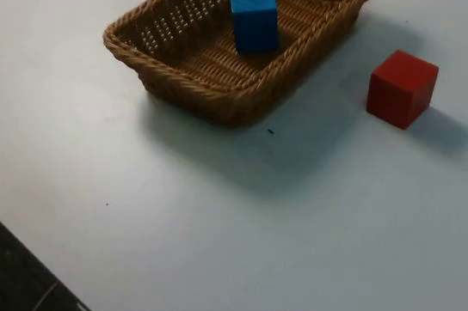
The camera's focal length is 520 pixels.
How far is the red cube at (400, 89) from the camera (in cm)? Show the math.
True span ≈ 7.0 cm
Opposite edges: (386, 121), (415, 56)
Span in pixels = √((415 − 386)² + (121 − 56)²) = 71 px
Distance = focal length × true span / span in pixels = 520 × 7.0 / 71 = 51.3 cm
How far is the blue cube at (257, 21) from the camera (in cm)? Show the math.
True span ≈ 4.8 cm
Opposite edges: (234, 24), (277, 20)
Span in pixels = √((277 − 234)² + (24 − 20)²) = 43 px
Distance = focal length × true span / span in pixels = 520 × 4.8 / 43 = 58.0 cm
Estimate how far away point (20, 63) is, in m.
0.639
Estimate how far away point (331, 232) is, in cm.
47.2
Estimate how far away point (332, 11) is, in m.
0.569
